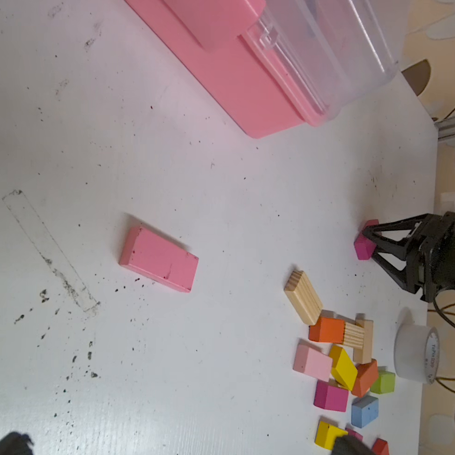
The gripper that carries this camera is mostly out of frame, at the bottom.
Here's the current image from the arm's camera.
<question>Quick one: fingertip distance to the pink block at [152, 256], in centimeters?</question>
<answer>Around 14.7 cm</answer>
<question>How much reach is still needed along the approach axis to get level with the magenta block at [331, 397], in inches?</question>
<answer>Around 8.7 in</answer>
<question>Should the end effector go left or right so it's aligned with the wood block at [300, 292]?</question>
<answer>Right</answer>
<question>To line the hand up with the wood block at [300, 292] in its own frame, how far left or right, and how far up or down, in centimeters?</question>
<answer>13.2 cm right / 8.7 cm down</answer>
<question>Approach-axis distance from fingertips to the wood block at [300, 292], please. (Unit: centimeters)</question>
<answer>Around 24.0 cm</answer>
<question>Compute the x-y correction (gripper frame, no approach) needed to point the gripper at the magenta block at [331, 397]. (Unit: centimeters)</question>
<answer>18.7 cm right / 21.9 cm down</answer>
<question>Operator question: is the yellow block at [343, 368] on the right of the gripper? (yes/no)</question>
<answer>Yes</answer>
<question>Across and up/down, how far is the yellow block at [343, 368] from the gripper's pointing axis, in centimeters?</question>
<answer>21.3 cm right / 20.3 cm down</answer>
